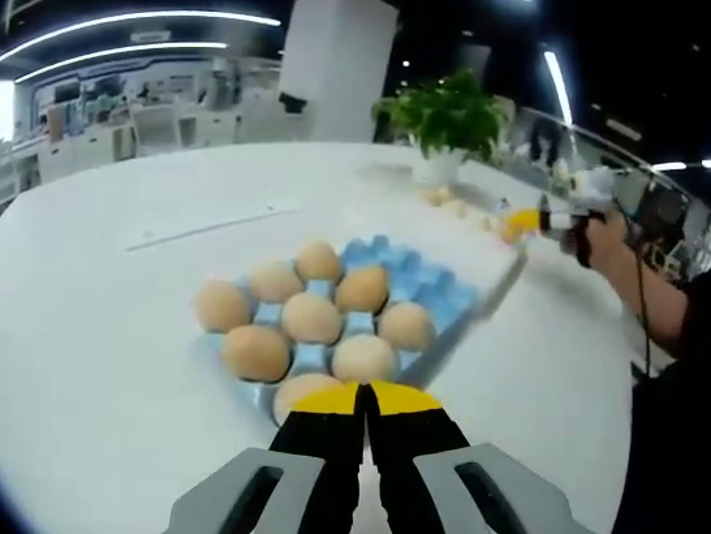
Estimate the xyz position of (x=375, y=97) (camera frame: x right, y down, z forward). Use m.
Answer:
(0.250, -2.144, 3.027)

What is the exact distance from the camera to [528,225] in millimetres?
347

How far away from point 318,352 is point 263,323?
0.045m

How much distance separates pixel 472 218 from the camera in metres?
0.459

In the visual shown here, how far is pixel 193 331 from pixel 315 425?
0.572 ft

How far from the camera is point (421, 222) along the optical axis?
40.3cm

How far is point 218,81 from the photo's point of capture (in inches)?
91.91

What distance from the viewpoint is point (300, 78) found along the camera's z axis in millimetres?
2740

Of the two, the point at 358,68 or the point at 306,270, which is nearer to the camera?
the point at 306,270

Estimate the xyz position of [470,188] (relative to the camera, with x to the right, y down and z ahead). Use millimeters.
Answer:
(375, -253, 819)

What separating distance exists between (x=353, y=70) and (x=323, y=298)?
3389 mm

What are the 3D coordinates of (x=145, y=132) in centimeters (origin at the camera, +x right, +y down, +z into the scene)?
(-152.6, -94.3, 138.2)

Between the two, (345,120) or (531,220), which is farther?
(345,120)

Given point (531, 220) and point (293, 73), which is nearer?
point (531, 220)

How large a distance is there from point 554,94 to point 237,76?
212.38 inches

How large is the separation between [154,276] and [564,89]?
462.4 cm

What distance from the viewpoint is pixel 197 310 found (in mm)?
171

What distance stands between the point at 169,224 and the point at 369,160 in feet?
2.293

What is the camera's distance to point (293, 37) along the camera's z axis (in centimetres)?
262.1

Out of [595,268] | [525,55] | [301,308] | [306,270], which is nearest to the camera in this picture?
[301,308]

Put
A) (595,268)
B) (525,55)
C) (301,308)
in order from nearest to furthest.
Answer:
(301,308) → (595,268) → (525,55)

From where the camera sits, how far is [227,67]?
380.3cm

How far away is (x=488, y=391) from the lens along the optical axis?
202 millimetres
